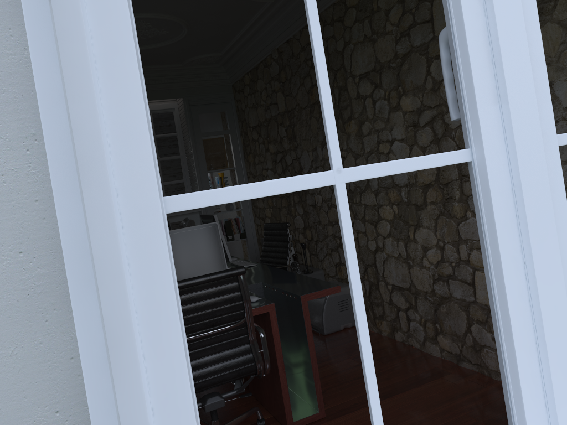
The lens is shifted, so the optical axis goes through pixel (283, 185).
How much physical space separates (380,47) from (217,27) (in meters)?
1.95

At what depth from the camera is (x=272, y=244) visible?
4.61 metres

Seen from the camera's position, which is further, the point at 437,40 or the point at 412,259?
the point at 412,259

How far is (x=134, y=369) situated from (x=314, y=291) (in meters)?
2.37

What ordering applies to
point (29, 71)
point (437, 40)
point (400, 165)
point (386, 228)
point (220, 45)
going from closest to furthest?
point (29, 71) → point (400, 165) → point (437, 40) → point (386, 228) → point (220, 45)

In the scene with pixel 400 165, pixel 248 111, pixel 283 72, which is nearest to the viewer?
pixel 400 165

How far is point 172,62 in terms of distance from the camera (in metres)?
5.85

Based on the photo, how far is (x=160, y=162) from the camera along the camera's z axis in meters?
6.51

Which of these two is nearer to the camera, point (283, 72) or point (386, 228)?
point (386, 228)

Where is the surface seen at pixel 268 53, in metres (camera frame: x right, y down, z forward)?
(-0.17, -1.43, 5.34)

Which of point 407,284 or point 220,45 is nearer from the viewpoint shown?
point 407,284

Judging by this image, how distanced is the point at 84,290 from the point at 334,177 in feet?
1.25

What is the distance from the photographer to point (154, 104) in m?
6.54

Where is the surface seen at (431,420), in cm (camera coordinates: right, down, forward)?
(80, 127, 265)

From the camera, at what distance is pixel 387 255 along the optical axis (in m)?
3.86

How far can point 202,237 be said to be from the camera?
3.02 m

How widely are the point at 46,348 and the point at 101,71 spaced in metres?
0.38

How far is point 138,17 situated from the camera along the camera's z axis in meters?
4.18

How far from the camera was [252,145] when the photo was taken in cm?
624

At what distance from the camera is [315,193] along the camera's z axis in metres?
4.83

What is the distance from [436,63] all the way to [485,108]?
2363 millimetres

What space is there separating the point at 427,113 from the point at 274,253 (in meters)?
2.03

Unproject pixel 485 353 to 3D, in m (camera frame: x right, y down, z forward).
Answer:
(1.25, 1.04, 3.04)
